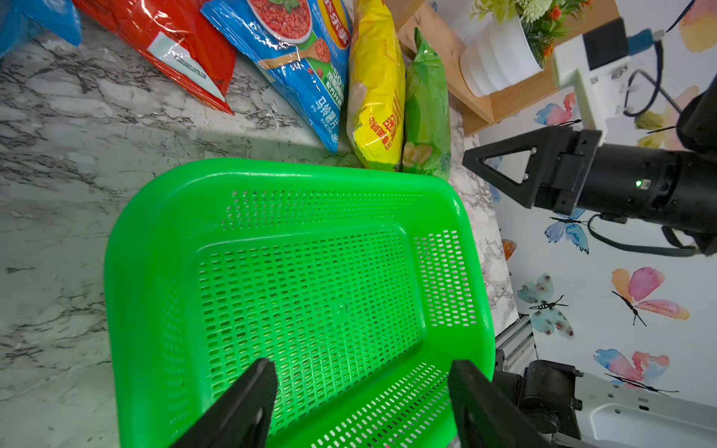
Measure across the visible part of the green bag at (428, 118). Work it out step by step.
Actual span ~ 16.9 cm
Endpoints: (425, 174), (432, 48)
Apparent span = sqrt((432 - 425)**2 + (174 - 48)**2) = 126 px
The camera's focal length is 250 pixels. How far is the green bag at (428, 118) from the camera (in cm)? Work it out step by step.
Depth = focal length * actual span / apparent span = 250 * 16.9 / 126 = 33.5 cm
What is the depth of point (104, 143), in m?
0.20
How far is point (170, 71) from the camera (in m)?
0.21
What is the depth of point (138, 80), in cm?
22.5
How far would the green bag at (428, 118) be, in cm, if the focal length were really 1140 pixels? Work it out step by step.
Depth = focal length * actual span / apparent span = 1140 * 16.9 / 126 = 152.9 cm
